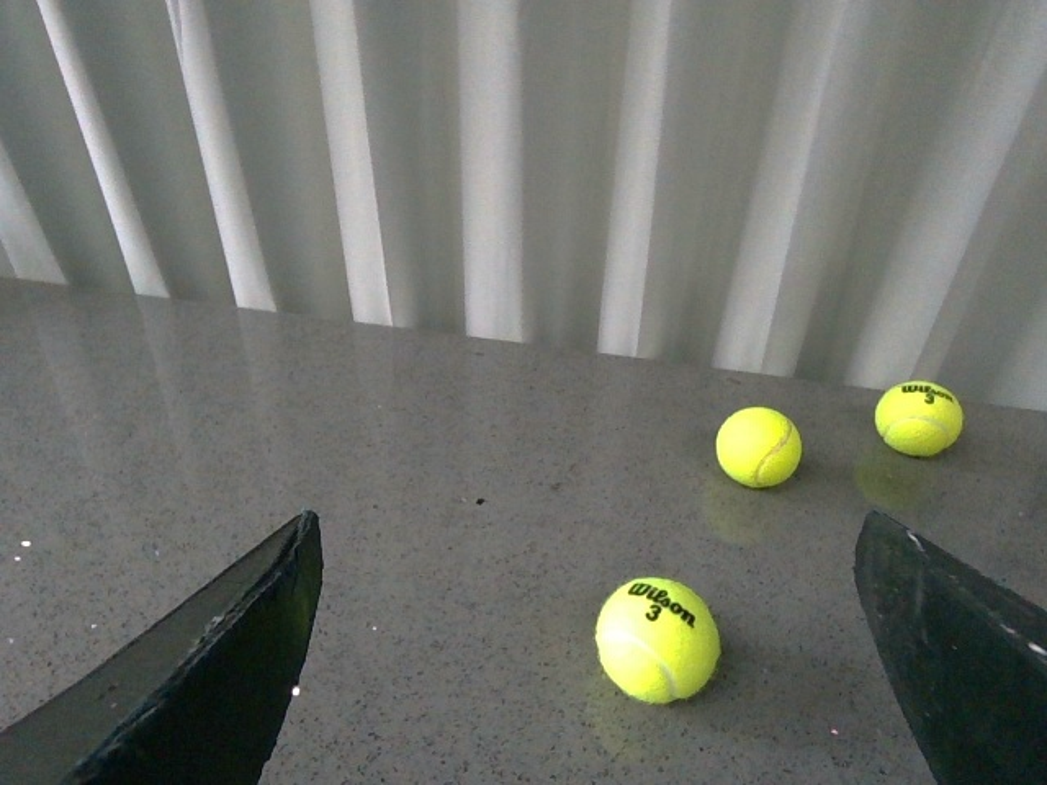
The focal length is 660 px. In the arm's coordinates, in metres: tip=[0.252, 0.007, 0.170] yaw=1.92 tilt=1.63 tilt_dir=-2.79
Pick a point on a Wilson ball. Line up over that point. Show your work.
Wilson ball: at (656, 628)
Spot straight below the gripper: below the picture
Error right in the picture ~ 0.070 m
Error up in the picture ~ 0.180 m
Picture right, in the arm's axes = (cos(yaw), sin(yaw)) = (cos(1.92), sin(1.92)) = (-0.342, 0.940)
Picture up, in the arm's axes = (-sin(yaw), cos(yaw)) = (-0.940, -0.342)
Move = error right * picture right + error up * picture up = 0.070 * (-0.342, 0.940) + 0.180 * (-0.940, -0.342) = (-0.193, 0.004) m
Goal = tip + move = (0.252, 0.007) + (-0.193, 0.004) = (0.059, 0.011) m
Length of the move = sqrt((-0.193)**2 + 0.004**2) = 0.193 m
Lined up before moving (within 0.02 m)? 0.193 >= 0.02, so no
